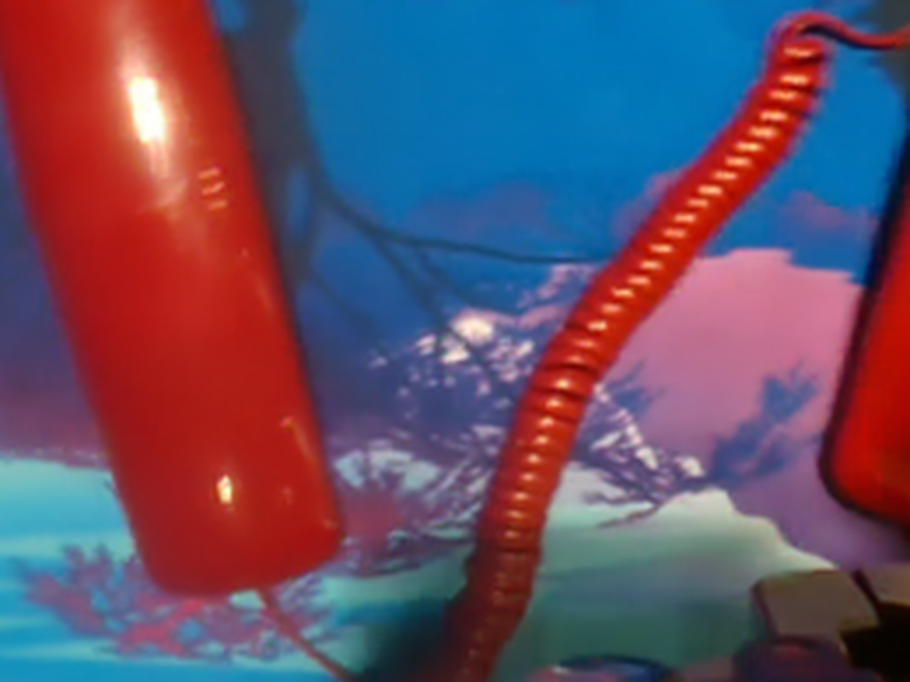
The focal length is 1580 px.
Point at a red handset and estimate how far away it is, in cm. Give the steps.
Location: (113, 75)
Edge pixels: (22, 191), (242, 135)
Apparent size = √((242 − 22)² + (191 − 135)²) = 227 px
True size ≈ 4.8 cm
Distance from the camera = focal length × true size ÷ apparent size = 1580 × 4.8 ÷ 227 = 33.4 cm
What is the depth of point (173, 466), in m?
0.345
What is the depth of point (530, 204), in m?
0.380
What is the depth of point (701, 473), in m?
0.383
